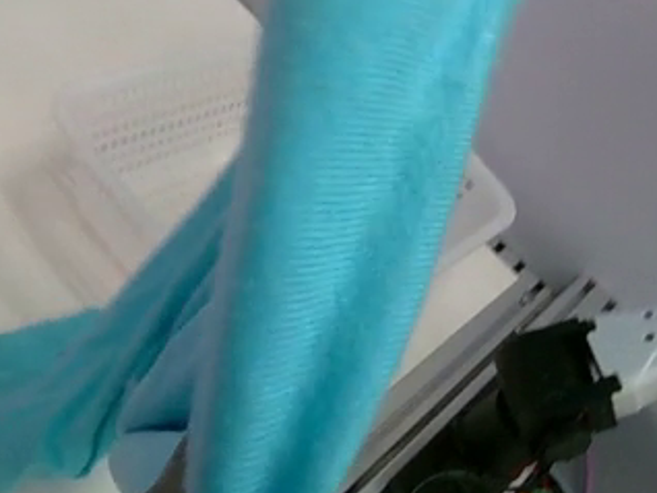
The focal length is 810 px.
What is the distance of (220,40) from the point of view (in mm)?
880

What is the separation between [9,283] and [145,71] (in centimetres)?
19.3

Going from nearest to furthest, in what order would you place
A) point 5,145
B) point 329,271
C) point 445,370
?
point 329,271
point 5,145
point 445,370

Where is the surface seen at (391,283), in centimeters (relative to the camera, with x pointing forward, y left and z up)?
(8.7, -0.7, -0.4)

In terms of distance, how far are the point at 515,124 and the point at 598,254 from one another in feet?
0.537

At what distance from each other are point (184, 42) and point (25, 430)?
50.5 centimetres

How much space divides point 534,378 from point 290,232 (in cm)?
52.6

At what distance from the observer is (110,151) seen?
643mm

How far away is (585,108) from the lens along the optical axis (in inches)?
33.44

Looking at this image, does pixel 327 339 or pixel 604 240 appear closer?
pixel 327 339

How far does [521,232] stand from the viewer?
938 millimetres

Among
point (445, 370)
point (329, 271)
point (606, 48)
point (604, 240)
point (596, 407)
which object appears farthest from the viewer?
point (604, 240)

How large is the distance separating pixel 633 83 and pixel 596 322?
0.324 meters

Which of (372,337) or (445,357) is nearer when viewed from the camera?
(372,337)

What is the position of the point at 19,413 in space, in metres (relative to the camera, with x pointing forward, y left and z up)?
(0.465, 0.187, -0.101)

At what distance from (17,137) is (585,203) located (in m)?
0.572

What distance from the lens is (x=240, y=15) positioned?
0.925m

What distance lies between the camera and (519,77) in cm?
87.7

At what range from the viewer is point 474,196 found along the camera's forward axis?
2.463 ft

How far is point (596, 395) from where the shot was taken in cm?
55.8

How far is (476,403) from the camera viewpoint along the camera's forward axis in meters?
0.713

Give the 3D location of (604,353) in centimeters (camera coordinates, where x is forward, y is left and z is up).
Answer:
(57.1, -18.8, -7.5)

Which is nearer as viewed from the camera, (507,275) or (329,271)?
(329,271)
